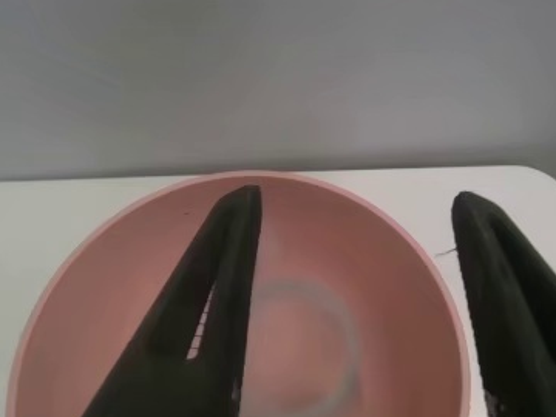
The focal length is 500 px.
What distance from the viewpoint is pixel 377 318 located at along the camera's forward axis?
0.210 m

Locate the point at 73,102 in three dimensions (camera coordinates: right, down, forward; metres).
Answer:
(-0.100, -0.052, 0.256)

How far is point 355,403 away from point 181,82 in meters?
0.168

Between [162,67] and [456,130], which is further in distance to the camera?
[456,130]

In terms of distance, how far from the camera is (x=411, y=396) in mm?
185

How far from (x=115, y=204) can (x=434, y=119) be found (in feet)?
0.608

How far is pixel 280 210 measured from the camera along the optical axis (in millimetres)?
213

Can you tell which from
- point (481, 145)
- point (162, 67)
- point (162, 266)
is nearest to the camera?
point (162, 266)

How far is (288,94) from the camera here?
0.254 m

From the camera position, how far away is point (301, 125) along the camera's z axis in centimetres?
27.3

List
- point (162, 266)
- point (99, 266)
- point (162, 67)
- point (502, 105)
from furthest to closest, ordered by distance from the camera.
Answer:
1. point (502, 105)
2. point (162, 67)
3. point (162, 266)
4. point (99, 266)

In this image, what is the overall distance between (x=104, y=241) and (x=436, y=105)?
177 mm

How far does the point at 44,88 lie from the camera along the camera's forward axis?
0.248 meters

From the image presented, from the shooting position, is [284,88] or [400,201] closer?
[284,88]

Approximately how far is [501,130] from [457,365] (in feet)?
0.557

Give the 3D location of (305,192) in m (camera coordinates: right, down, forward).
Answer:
(0.011, -0.006, 0.205)

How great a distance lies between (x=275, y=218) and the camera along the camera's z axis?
215mm

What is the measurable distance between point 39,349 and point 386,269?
0.423 feet

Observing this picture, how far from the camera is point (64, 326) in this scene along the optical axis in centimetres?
18.3

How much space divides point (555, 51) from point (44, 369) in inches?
10.15

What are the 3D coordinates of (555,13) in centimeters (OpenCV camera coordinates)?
(12.4, -8.7, 21.7)

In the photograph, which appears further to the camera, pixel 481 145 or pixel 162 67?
pixel 481 145

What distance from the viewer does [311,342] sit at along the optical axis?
0.737ft
